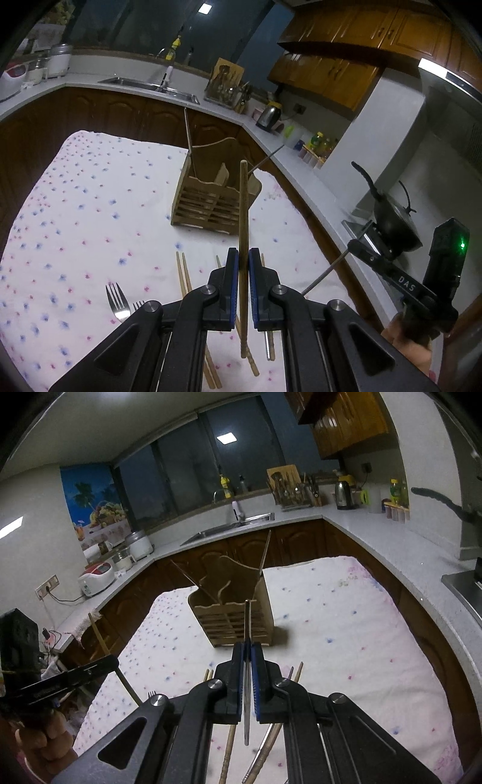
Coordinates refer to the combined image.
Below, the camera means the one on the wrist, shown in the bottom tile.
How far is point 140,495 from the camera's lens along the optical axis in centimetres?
186.2

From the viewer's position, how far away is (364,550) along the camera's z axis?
0.60 meters

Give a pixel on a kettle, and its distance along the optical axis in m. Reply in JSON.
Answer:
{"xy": [343, 492], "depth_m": 1.048}

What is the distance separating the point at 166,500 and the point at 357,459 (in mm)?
2149

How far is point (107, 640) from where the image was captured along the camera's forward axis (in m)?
0.95

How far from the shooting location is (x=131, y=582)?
4.079ft

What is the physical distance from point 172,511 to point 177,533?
34.2 cm

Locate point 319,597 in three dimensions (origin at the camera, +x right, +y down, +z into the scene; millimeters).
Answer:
(201, -4, 471)

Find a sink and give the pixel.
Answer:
(228, 527)

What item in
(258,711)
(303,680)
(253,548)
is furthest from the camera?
(253,548)

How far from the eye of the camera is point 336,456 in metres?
1.16

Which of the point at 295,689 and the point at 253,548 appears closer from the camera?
the point at 295,689

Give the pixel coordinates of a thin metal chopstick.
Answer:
(247, 627)

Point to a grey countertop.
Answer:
(406, 551)

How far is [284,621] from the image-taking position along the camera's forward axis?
0.43 m

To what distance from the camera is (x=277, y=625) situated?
1.420 ft

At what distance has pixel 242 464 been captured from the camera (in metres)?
1.60

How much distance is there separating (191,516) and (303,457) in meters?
1.38

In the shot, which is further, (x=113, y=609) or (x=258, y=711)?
(x=113, y=609)

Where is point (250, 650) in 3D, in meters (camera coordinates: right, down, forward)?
(0.004, 0.034, 0.120)

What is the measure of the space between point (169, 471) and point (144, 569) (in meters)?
1.30
